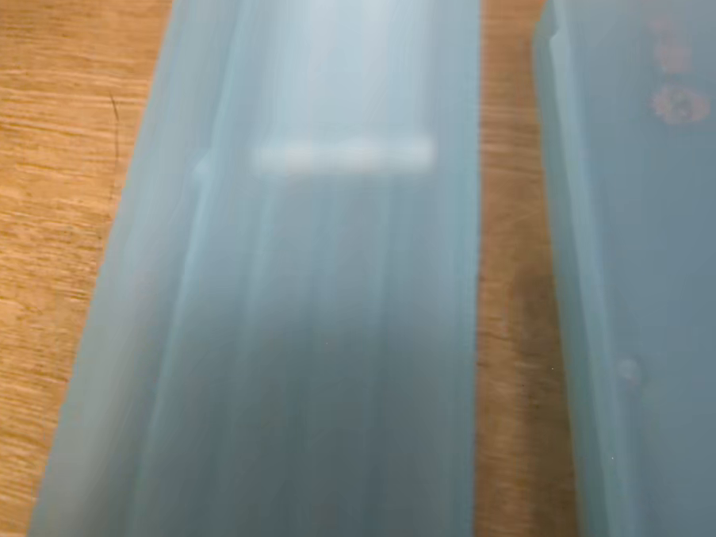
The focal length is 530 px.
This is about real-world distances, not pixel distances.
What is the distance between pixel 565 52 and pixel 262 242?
0.08 m

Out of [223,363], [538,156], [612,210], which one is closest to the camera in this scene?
[223,363]

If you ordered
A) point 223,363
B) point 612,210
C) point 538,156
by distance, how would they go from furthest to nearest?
point 538,156
point 612,210
point 223,363

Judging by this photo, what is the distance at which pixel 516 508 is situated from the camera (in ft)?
0.38

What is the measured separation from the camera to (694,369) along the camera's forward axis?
0.379 ft

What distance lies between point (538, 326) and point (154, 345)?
8.6 cm

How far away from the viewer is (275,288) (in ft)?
0.37

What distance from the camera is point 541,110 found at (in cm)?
15.1

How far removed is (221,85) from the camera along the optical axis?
0.13 meters

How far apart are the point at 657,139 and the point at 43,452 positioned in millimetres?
151

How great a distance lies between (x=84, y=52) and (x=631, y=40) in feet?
0.48

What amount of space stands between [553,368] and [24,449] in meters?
0.12

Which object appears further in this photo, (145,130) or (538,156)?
(538,156)

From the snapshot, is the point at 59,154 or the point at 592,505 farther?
the point at 59,154

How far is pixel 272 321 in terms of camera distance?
0.361ft

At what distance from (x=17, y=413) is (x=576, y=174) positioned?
0.14 meters

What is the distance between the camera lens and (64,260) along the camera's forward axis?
0.13m

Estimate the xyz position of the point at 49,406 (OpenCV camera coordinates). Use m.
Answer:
(-0.074, 0.031, 0.113)

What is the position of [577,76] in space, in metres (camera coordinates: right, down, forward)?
(0.048, -0.040, 0.141)

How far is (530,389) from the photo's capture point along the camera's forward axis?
12.7cm

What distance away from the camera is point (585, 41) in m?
0.14

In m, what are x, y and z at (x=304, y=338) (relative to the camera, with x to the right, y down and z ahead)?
(-0.012, 0.013, 0.109)

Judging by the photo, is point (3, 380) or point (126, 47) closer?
point (3, 380)
